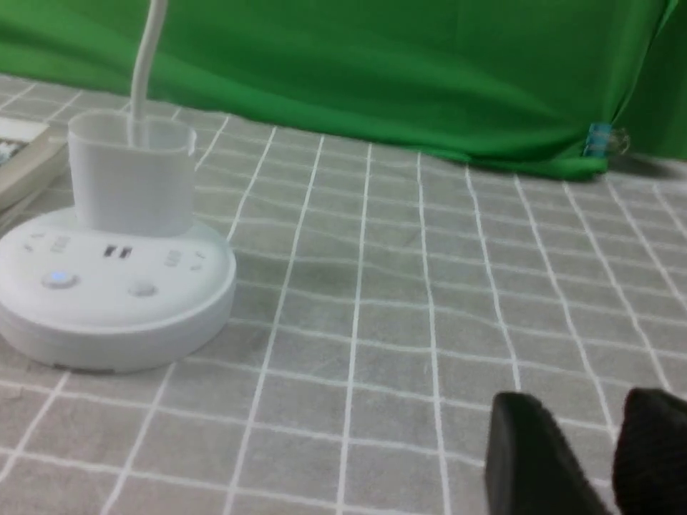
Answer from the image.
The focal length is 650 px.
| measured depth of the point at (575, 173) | 0.674 m. |
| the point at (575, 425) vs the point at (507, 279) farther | The point at (507, 279). |
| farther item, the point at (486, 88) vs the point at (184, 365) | The point at (486, 88). |
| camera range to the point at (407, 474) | 0.318 m. |
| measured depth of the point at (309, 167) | 0.601 m. |
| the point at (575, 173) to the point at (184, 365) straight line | 0.479 m. |
